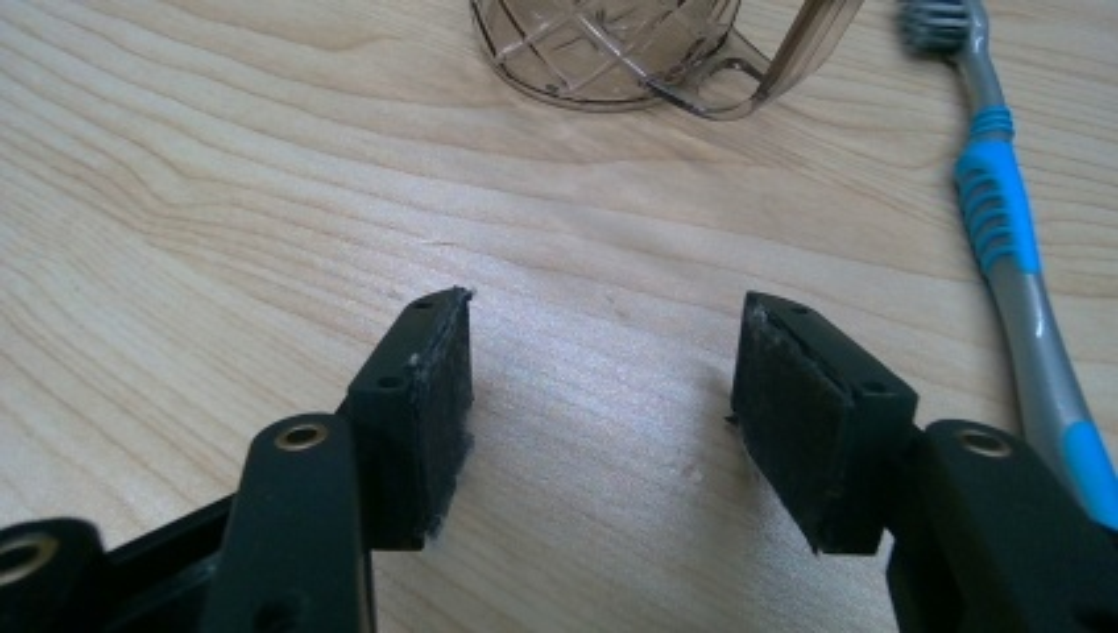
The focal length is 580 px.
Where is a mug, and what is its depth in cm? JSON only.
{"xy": [599, 56], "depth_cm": 13.4}
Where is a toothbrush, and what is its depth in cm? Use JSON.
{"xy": [987, 185], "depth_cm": 12.3}
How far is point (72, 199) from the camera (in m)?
0.133
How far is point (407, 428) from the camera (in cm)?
6.8
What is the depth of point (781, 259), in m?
0.125
